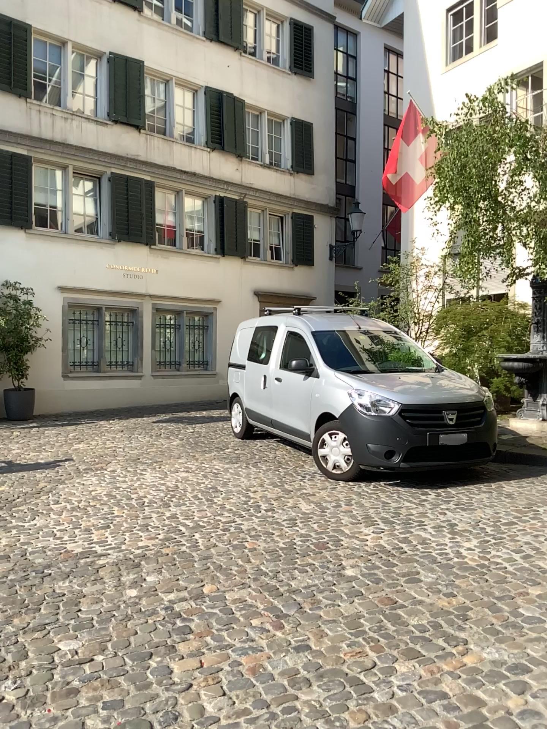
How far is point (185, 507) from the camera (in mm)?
4977

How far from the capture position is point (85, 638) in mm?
2898

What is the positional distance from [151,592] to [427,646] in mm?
1534

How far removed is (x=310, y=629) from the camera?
2908 millimetres

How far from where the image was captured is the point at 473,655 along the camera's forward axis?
8.68 feet

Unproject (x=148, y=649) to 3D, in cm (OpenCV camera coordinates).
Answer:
(-58, 132, 278)

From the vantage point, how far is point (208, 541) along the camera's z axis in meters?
4.18

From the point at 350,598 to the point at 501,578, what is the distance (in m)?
0.89

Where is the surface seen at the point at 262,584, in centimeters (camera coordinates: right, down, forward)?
(-7, 126, 345)

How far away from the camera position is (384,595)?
3.25m

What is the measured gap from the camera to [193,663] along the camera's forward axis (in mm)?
2654

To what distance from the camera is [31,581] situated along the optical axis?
3570 millimetres

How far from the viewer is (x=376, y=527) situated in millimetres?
4402

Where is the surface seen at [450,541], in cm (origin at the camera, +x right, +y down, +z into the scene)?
(117, 119, 404)
